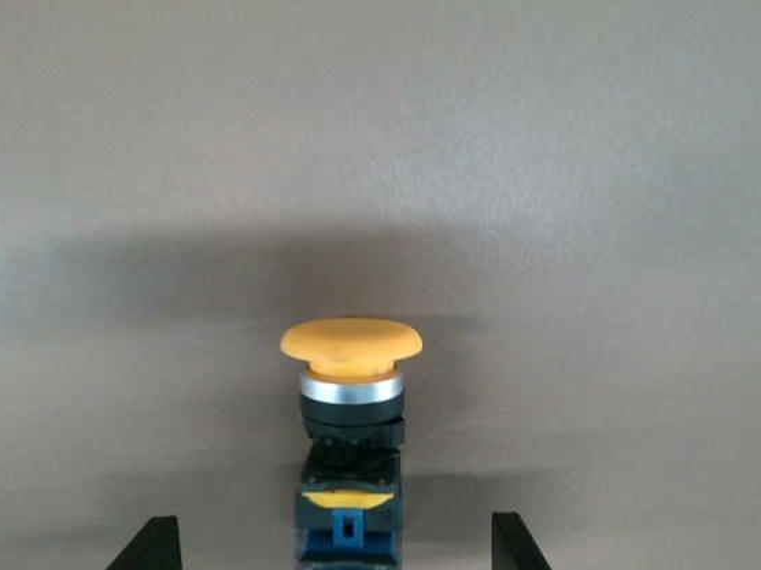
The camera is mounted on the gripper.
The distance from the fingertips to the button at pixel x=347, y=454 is 3.0 centimeters.
